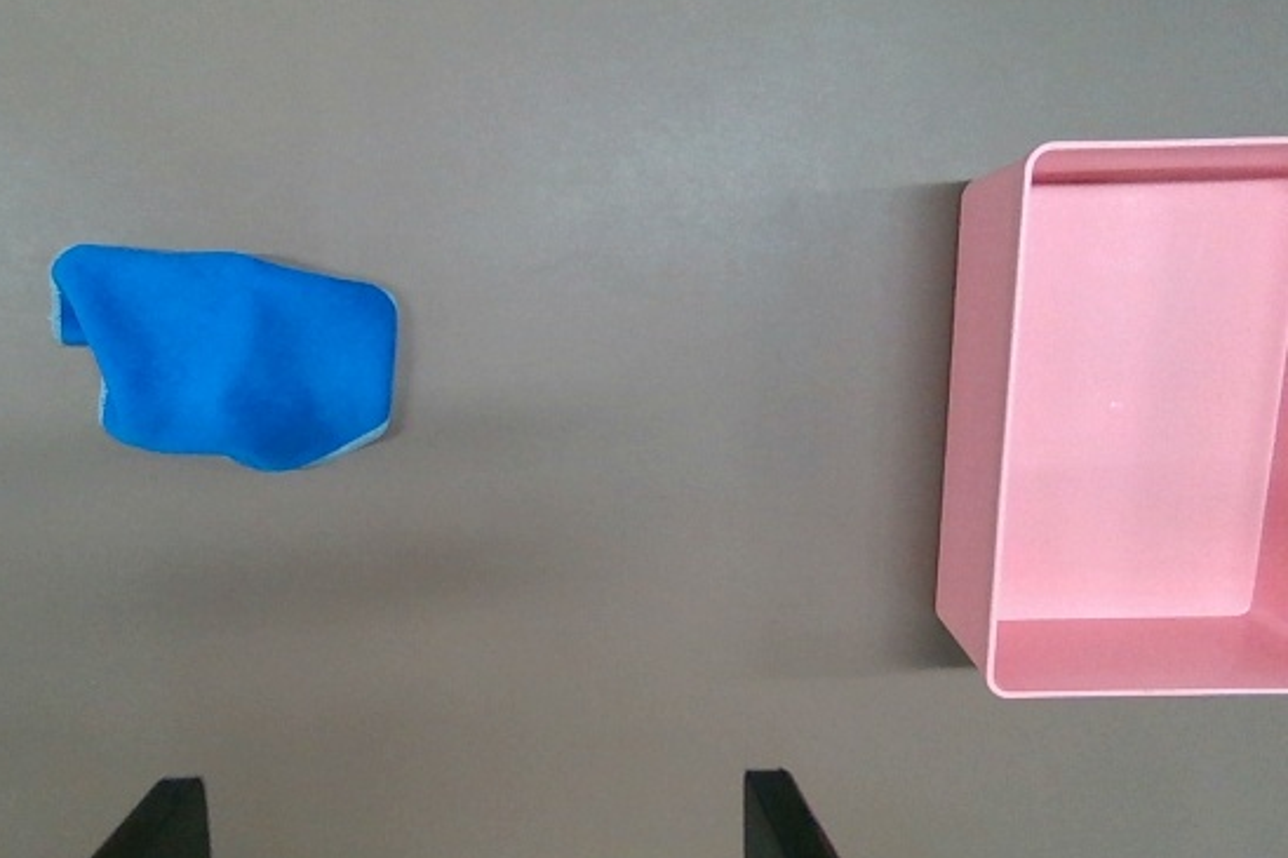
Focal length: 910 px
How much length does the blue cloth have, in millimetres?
193
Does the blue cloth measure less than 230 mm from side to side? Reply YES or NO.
YES
